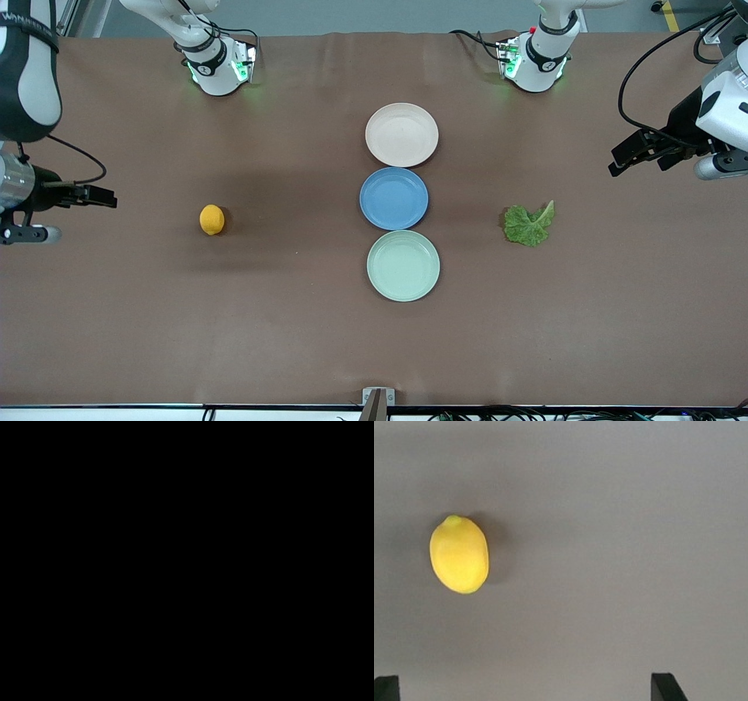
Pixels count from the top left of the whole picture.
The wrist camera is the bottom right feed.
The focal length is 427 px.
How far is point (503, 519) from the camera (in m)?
0.50
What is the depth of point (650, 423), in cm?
46.5
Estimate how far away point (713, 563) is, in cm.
51.6
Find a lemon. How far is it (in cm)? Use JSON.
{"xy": [460, 553], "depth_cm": 45.4}
